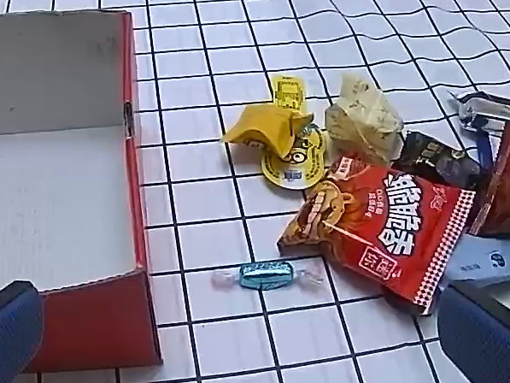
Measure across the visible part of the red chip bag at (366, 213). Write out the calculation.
Physical span ≈ 10.1 cm
Opposite edges: (313, 188), (450, 254)
Span in the image = sqrt((450 - 313)^2 + (254 - 188)^2) = 152 px
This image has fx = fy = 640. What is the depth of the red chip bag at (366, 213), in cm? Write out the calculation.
Depth = focal length * physical span / span in the image = 640 * 10.1 / 152 = 42.5 cm
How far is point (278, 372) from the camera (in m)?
0.360
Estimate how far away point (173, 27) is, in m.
0.592
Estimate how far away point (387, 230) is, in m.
0.397
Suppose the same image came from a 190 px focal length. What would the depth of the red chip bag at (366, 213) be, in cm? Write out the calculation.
Depth = focal length * physical span / span in the image = 190 * 10.1 / 152 = 12.6 cm
